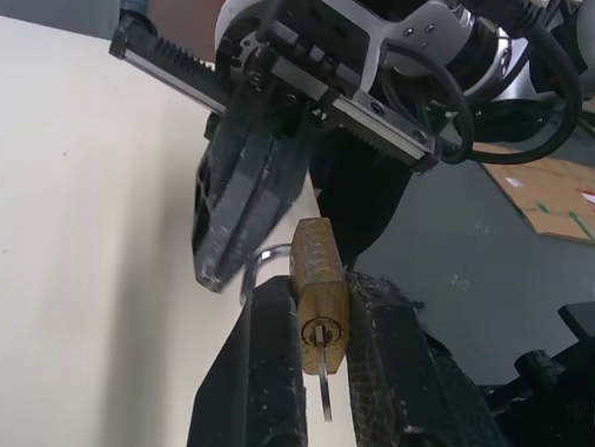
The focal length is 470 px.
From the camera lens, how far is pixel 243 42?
0.529 feet

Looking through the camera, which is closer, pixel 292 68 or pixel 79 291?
pixel 292 68

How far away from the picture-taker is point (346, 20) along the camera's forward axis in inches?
5.92

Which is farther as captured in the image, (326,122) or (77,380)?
(77,380)

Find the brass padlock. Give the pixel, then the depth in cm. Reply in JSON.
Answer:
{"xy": [320, 295], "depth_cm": 8.7}

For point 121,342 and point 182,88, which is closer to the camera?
point 182,88

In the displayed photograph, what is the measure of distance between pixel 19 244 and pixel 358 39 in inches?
8.66

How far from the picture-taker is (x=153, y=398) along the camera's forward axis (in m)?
0.212

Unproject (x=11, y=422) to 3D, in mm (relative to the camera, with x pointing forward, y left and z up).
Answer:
(184, 121, -84)

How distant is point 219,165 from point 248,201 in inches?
0.55

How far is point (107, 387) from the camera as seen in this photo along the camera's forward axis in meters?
0.209

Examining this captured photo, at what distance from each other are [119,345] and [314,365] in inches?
6.53

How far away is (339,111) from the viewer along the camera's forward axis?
0.490 ft

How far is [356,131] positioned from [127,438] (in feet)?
0.528

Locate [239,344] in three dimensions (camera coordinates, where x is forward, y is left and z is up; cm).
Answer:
(7.2, 0.9, -1.9)

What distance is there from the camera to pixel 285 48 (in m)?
0.138

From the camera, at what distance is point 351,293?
8.9cm

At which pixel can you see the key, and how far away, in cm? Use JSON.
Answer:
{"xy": [322, 375], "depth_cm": 9.3}

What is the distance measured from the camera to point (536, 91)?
11.79 inches
